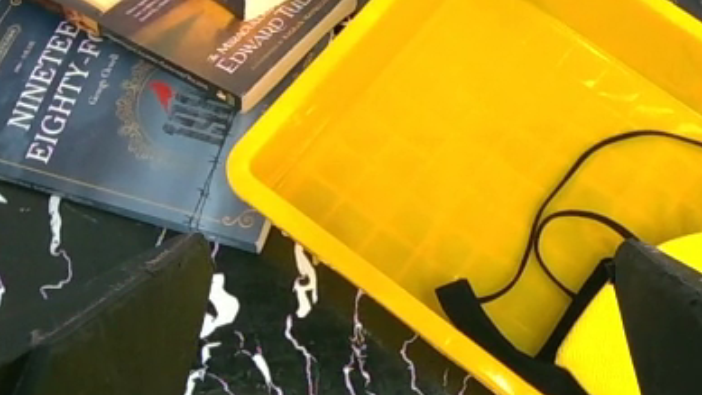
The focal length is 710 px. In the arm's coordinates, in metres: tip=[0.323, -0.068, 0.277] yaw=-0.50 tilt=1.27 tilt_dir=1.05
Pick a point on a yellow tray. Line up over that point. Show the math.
Yellow tray: pixel (410, 157)
Where the gripper would land: (383, 386)
Error right in the picture ≈ 0.012 m
Error up in the picture ≈ 0.133 m
Picture right, in the arm's axes = (cos(yaw), sin(yaw)) = (cos(-0.50), sin(-0.50)) = (0.878, -0.479)
Picture up, in the arm's axes = (-sin(yaw), cos(yaw)) = (0.479, 0.878)
Move = error right × picture right + error up × picture up = 0.012 × (0.878, -0.479) + 0.133 × (0.479, 0.878) = (0.074, 0.111) m
Goal = tip + move = (0.323, -0.068) + (0.074, 0.111) = (0.397, 0.043) m
Length of the move = √(0.074² + 0.111²) = 0.133 m
Lined up before the move (within 0.02 m)? 0.133 ≥ 0.02, so no
